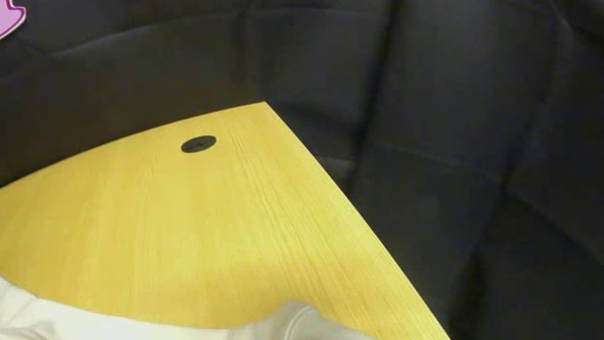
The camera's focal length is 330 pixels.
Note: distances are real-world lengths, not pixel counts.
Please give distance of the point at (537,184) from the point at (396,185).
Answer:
about 0.273 m
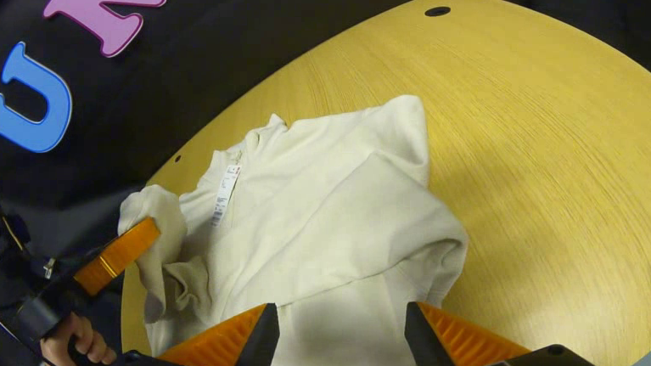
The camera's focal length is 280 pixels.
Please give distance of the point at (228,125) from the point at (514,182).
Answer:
about 0.585 m
